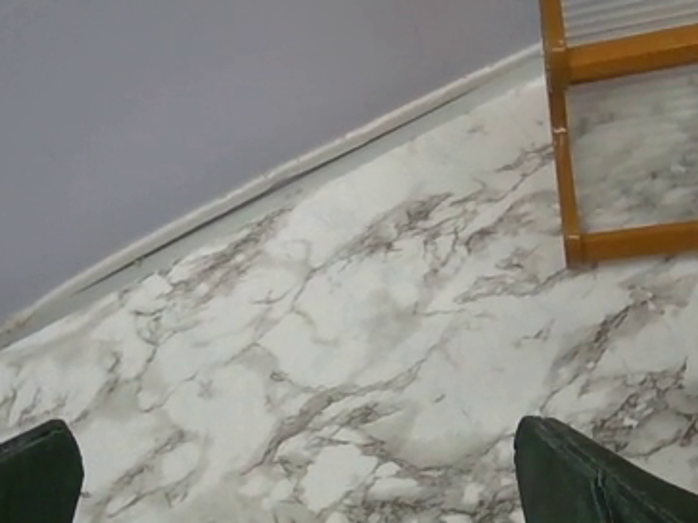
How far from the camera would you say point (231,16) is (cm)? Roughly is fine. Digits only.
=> 58
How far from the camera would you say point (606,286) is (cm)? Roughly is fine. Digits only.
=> 54
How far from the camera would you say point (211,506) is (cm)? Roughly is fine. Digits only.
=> 54
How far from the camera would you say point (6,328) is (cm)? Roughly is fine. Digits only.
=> 70
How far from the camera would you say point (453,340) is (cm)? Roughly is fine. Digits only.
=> 55
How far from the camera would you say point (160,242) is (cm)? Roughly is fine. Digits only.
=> 69
